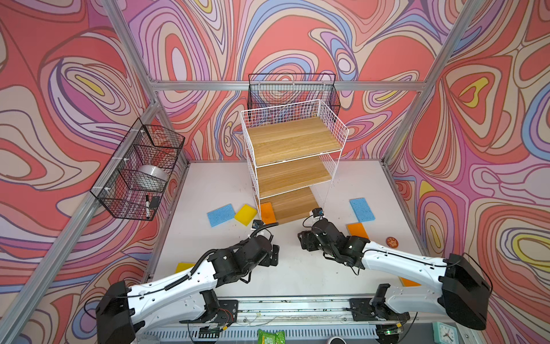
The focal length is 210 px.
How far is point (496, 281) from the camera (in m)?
0.65
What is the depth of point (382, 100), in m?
1.01
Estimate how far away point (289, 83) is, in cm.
91.0
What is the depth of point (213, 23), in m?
0.78
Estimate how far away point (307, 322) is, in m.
0.73
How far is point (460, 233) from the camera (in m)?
0.77
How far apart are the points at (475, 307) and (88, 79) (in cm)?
112.2
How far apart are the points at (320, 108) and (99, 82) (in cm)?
74.1
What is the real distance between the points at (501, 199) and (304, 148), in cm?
60.5
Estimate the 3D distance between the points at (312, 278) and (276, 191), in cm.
36.9
